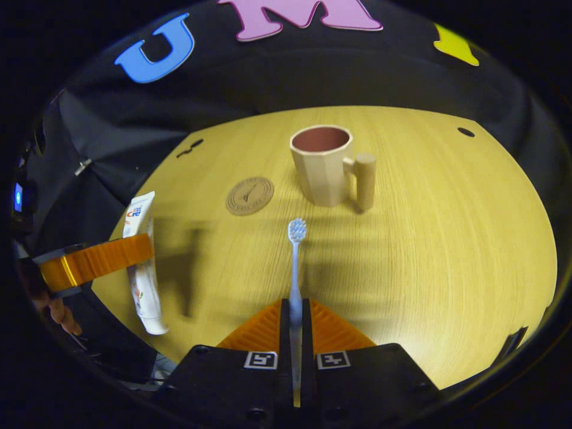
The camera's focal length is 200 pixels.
- the spot at pixel 280,235 z distance from camera (centimetres): 24.6
- the spot at pixel 431,183-to-spot at pixel 376,123 depth gap (centimetres): 14.2
- the spot at pixel 372,343 depth (from camera) (centimetres): 7.1
- farther from camera (the spot at pixel 162,194 vs the spot at pixel 342,311): spot at pixel 162,194
